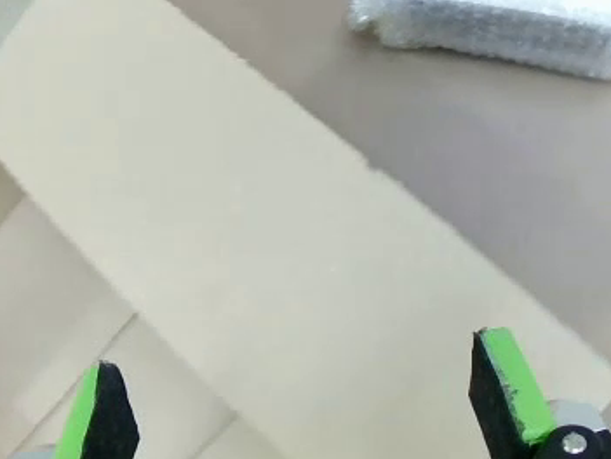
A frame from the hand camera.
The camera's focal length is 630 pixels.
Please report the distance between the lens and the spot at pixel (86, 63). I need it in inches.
11.5 in
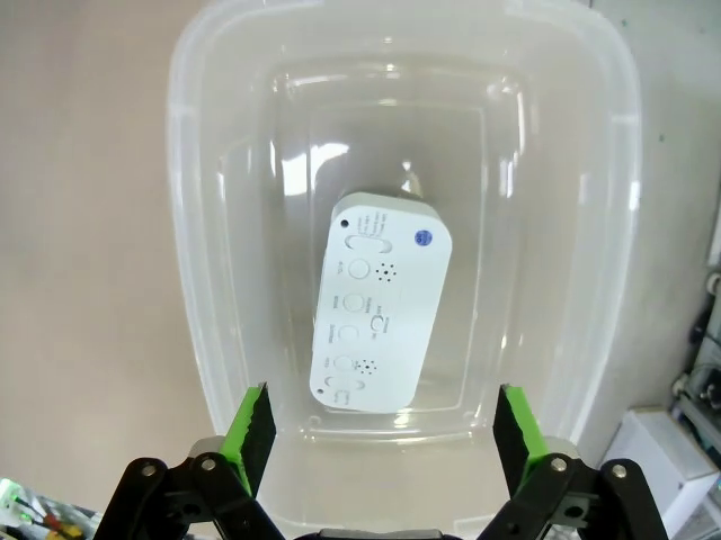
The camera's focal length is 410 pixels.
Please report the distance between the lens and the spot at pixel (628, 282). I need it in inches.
11.4 in
